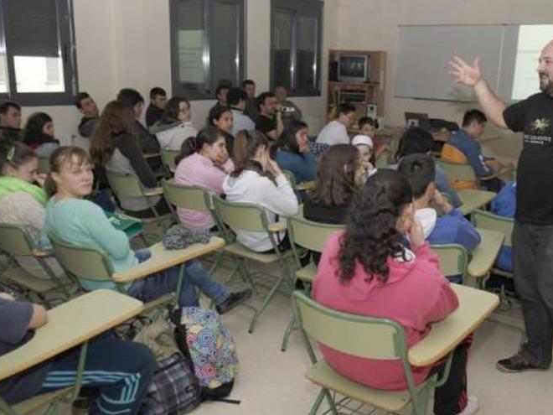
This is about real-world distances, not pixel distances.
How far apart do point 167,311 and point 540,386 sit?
1928 millimetres

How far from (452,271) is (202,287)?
1.35 meters

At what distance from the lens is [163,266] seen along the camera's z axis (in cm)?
238

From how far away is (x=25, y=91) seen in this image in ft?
18.6

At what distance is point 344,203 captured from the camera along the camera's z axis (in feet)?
9.55

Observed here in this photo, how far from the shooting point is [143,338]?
2.55 metres

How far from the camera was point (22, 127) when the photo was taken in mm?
5401

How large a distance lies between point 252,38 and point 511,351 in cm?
581

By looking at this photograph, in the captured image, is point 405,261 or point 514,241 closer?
point 405,261

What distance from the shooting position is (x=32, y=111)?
5730 millimetres

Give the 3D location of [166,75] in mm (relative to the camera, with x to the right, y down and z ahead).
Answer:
(-1316, -1583, 6690)

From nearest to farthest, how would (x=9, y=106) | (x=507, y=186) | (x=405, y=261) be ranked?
1. (x=405, y=261)
2. (x=507, y=186)
3. (x=9, y=106)

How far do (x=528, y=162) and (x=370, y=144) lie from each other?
6.90 ft

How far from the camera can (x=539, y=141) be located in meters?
2.41

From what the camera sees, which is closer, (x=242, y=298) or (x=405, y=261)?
(x=405, y=261)

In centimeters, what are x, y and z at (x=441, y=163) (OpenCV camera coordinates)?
(135, -35, 450)

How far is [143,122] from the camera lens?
21.4 ft

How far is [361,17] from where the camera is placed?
8.72 metres

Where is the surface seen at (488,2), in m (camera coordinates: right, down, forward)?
(2.86, -2.76, 7.45)

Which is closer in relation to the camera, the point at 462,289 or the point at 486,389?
the point at 462,289

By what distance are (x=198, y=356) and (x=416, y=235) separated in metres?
1.16

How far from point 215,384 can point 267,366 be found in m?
0.41

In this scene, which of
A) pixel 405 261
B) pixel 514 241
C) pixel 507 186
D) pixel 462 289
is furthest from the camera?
pixel 507 186
